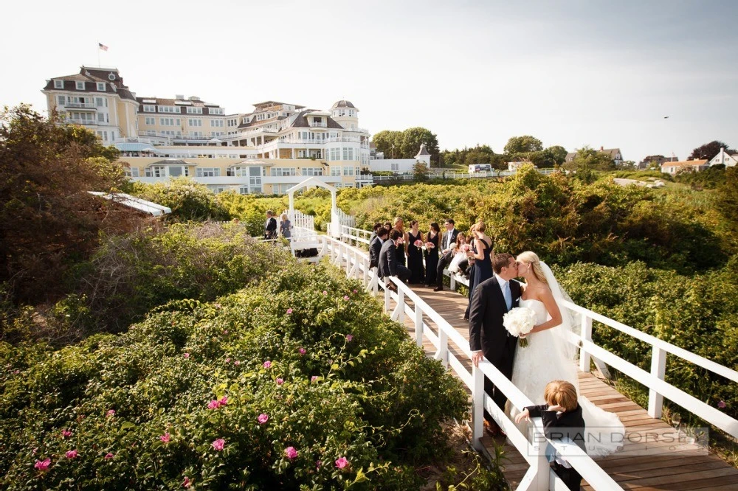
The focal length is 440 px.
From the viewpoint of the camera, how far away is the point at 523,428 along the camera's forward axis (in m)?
4.20

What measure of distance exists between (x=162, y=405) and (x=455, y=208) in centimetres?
2207

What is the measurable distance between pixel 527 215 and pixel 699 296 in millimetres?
5855

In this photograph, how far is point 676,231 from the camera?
1337cm

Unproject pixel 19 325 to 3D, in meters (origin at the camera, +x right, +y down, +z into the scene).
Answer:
(-5.34, 1.22, 6.68)

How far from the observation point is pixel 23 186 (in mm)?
9117

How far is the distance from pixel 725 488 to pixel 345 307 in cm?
381

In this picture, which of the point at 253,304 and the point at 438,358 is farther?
the point at 253,304

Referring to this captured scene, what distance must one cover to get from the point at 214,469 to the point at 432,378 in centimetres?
219

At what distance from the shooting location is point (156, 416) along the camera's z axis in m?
3.64

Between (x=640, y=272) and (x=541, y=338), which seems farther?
(x=640, y=272)

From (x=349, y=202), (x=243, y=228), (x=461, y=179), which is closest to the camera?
(x=243, y=228)

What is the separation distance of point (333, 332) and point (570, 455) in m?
2.88

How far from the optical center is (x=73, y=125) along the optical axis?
25.6m

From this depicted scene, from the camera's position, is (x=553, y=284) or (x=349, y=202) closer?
(x=553, y=284)

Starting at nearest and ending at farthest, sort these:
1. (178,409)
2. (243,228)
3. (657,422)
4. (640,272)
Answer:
(178,409), (657,422), (640,272), (243,228)

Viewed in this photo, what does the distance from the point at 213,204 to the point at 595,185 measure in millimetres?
18995

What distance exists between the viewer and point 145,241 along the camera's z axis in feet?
32.3

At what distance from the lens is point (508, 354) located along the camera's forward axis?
457 cm

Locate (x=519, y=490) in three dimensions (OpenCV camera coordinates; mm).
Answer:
(1002, 1637, 2918)

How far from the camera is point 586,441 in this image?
4.00 metres

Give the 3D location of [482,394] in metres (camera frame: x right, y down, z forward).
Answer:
(1.09, 1.44, 4.22)

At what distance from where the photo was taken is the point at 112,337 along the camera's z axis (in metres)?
6.29
